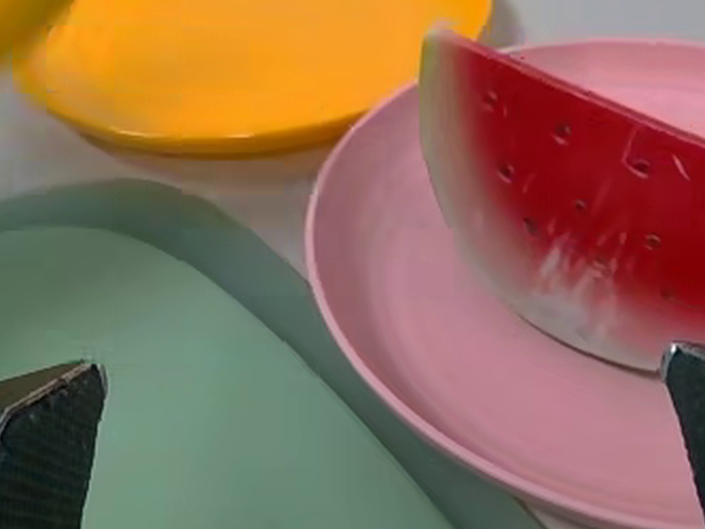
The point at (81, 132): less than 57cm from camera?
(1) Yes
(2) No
1
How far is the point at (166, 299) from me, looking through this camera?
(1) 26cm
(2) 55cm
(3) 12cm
1
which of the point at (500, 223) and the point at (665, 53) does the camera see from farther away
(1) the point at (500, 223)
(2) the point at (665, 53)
2
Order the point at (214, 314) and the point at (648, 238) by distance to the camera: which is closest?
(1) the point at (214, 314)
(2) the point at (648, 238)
2
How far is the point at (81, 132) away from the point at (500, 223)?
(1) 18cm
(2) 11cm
1
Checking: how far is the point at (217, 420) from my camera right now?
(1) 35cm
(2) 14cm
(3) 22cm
3
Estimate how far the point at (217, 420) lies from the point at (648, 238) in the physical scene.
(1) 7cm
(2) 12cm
2
